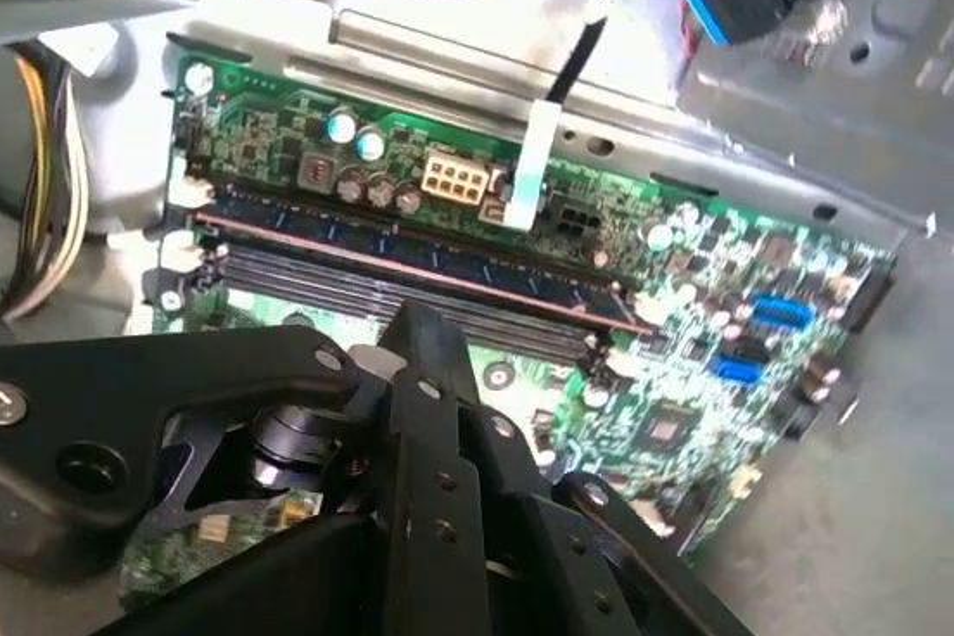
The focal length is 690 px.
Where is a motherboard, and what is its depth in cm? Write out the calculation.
Pixel: (629, 396)
Endpoints: (169, 164), (816, 413)
Span in the image = sqrt((816 - 169)^2 + (413 - 164)^2) = 693 px
Real span: about 24.4 cm
Distance from the camera = focal length * real span / span in the image = 690 * 24.4 / 693 = 24.3 cm
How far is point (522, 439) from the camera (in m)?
0.12
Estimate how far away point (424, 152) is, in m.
0.21
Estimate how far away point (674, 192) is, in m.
0.22
